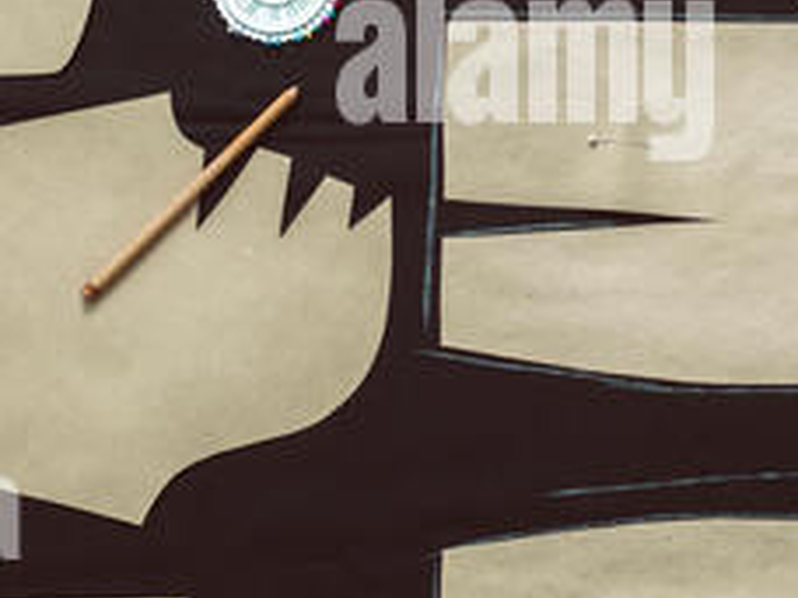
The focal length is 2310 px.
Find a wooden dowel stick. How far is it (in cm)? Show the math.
Position in the image: (190, 194)
Edges: (85, 299), (295, 89)
Apparent size = sqrt((295 - 85)^2 + (299 - 89)^2) = 297 px
True size: about 17.3 cm
Depth = focal length * true size / apparent size = 2310 * 17.3 / 297 = 134.6 cm
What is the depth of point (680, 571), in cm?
133.7
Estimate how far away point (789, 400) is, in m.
1.34
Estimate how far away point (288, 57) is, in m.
1.36
